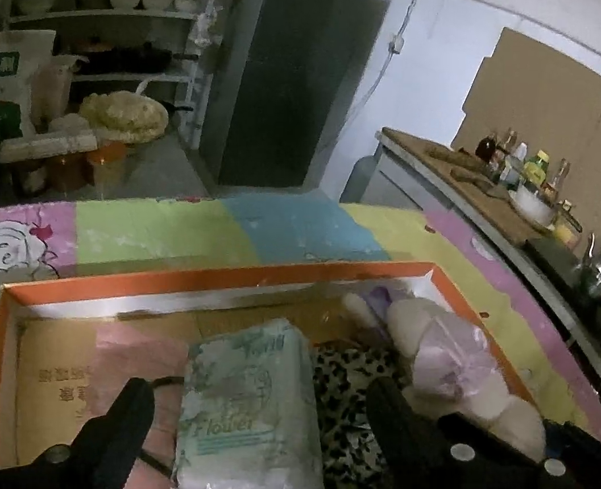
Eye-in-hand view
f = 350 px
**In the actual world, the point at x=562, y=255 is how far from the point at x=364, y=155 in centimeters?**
133.5

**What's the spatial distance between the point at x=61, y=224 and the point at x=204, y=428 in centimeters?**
19.2

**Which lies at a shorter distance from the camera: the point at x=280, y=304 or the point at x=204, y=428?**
point at x=204, y=428

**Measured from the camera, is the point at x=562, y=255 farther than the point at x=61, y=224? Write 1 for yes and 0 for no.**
1

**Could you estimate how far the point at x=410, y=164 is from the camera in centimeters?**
99.7

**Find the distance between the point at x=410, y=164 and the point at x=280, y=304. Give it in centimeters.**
90.0

